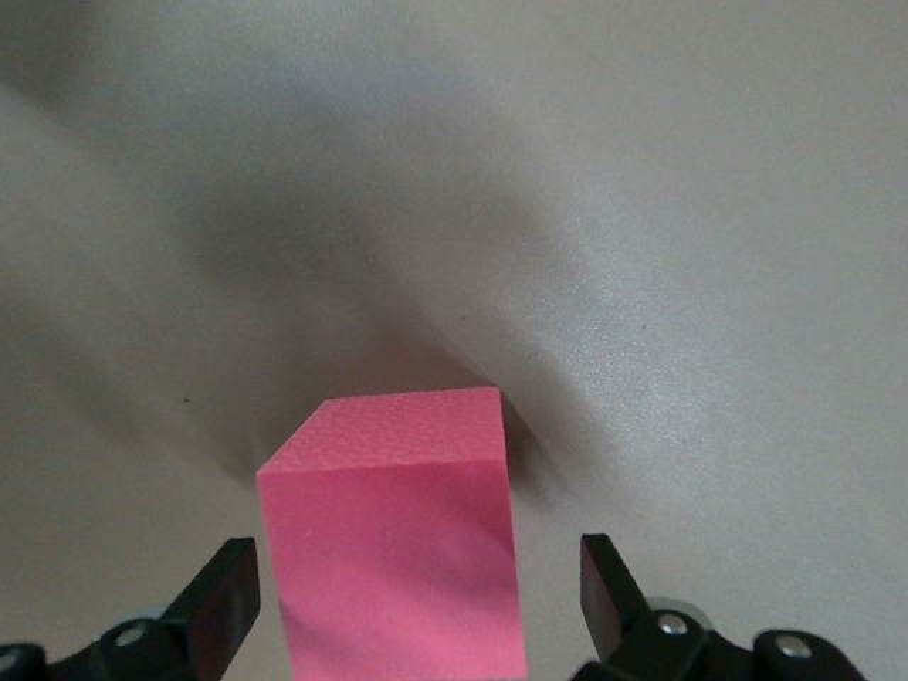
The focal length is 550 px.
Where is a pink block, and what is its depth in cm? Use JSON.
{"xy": [386, 500], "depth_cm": 12.0}
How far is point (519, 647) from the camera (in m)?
0.124
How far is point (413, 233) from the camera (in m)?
0.174
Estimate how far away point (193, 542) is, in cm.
19.5
